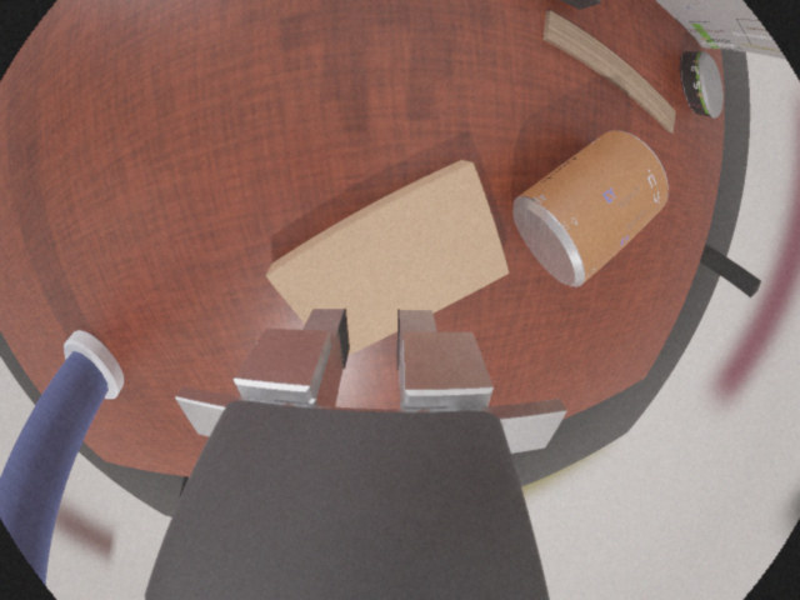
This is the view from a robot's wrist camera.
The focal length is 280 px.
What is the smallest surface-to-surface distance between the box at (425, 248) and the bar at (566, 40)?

12.4 cm.

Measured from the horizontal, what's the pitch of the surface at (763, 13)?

90°.

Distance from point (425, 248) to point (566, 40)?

20.2 cm.

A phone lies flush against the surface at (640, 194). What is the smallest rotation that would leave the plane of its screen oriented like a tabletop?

17°.

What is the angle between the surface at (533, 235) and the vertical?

0°.

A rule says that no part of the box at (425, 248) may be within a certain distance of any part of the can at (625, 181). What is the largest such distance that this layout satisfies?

1.8 cm.

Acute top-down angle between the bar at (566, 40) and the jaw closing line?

7°.

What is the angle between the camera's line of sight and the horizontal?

57°.

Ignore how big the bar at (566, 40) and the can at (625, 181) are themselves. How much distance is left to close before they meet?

6.0 cm.

